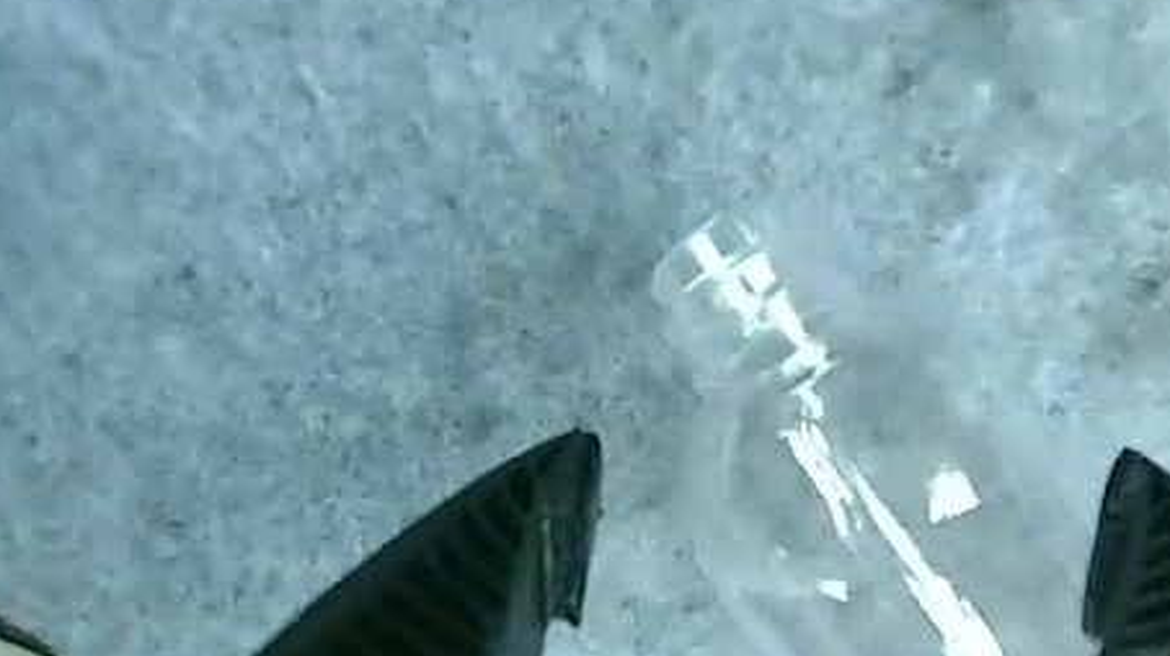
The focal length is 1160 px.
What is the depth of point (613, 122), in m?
0.13
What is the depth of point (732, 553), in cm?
15.7
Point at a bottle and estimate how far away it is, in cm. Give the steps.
Position in the image: (887, 559)
Edge pixels: (741, 623), (988, 445)
Apparent size = √((988 − 741)² + (623 − 445)²) = 304 px
True size ≈ 4.3 cm
Distance = focal length × true size ÷ apparent size = 1160 × 4.3 ÷ 304 = 16.4 cm
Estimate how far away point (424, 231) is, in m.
0.14
